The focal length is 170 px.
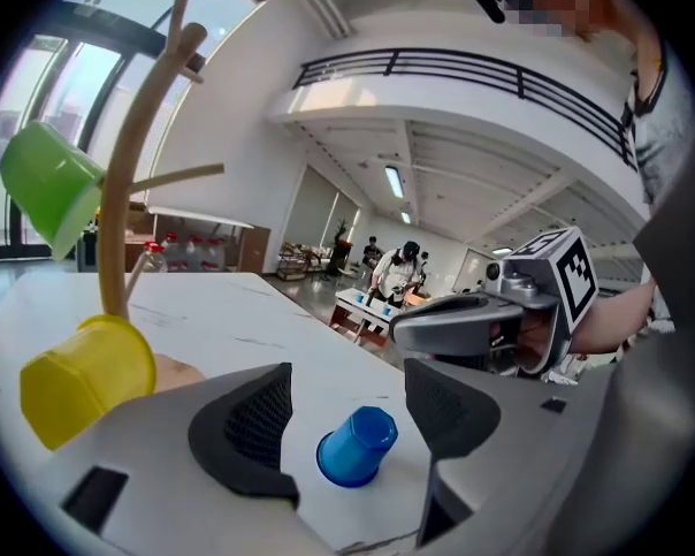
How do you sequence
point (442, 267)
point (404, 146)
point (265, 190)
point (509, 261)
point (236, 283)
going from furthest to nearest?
1. point (442, 267)
2. point (265, 190)
3. point (404, 146)
4. point (236, 283)
5. point (509, 261)

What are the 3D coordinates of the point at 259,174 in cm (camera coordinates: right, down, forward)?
(-139.0, -163.3, 231.4)

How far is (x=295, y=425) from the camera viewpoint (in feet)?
0.557

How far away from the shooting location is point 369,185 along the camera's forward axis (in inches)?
173.55

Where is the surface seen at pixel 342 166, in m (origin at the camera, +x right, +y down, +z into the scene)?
(-0.123, -2.657, 3.686)

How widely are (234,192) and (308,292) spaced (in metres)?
2.192

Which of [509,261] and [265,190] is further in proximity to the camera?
[265,190]

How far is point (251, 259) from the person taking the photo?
2.790 metres

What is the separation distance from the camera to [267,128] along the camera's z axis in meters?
1.994

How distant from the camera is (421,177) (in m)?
2.883

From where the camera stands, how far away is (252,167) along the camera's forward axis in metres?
2.157

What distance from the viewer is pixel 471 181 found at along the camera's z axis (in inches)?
79.79

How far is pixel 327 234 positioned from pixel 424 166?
3146mm

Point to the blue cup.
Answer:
[357,447]

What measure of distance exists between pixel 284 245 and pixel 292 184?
1278mm

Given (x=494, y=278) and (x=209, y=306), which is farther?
(x=209, y=306)

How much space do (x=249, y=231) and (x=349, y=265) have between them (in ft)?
9.733

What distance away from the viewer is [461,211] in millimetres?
3481
